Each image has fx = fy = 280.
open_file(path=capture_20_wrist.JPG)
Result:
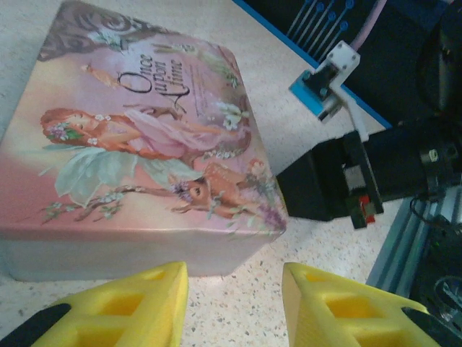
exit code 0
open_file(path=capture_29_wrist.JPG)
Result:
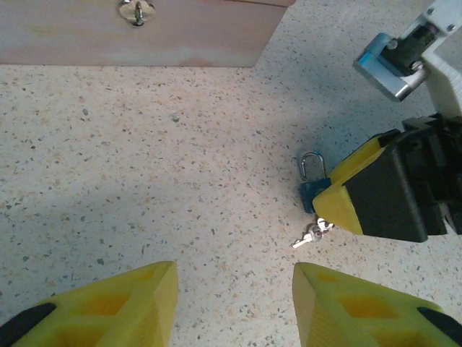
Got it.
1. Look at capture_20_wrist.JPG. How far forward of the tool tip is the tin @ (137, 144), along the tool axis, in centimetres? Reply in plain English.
Roughly 10.8 cm ahead of the tips.
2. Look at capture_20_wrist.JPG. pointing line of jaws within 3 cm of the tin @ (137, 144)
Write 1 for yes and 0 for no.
0
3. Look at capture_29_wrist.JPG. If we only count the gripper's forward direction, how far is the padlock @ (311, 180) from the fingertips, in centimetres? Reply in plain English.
14.8 cm ahead.
